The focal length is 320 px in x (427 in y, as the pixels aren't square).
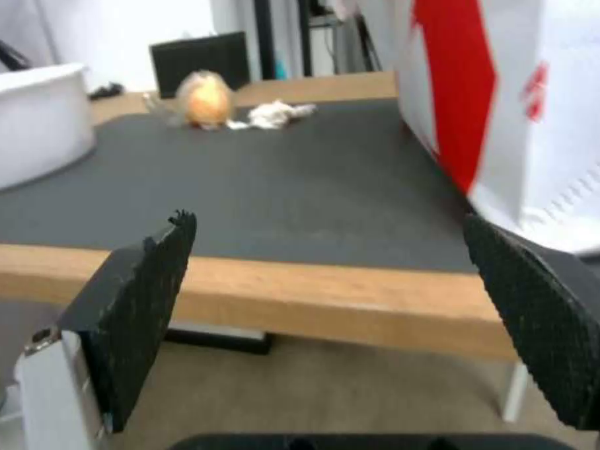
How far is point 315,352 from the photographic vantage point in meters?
1.255

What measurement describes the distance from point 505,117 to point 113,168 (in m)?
0.464

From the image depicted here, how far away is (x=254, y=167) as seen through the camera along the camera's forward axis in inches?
15.10

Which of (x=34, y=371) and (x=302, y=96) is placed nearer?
(x=34, y=371)

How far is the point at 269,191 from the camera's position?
12.94 inches

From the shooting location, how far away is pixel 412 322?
19.0cm

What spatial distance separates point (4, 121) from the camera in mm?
391

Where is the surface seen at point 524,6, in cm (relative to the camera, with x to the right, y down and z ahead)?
(11.8, -8.6, 16.6)

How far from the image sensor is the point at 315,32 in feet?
5.866

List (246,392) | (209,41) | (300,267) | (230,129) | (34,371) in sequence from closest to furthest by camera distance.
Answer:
(34,371)
(300,267)
(230,129)
(209,41)
(246,392)

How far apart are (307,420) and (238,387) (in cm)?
27.9

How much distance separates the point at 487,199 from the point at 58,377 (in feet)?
0.747

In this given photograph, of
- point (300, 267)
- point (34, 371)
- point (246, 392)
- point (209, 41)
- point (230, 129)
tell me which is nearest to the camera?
point (34, 371)

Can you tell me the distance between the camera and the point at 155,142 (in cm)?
52.3

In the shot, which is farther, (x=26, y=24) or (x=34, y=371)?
(x=26, y=24)

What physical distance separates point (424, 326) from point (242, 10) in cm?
102.3

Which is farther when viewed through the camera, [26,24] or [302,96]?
[26,24]

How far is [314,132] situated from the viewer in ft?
1.491

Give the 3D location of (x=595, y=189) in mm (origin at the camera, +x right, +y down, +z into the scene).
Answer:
(176, -16, 188)

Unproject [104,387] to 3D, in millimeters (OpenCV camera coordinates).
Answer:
(-45, 28, 75)

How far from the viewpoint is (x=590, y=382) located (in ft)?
0.229

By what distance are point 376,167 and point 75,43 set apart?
3.405 ft

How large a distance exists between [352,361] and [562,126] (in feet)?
3.656
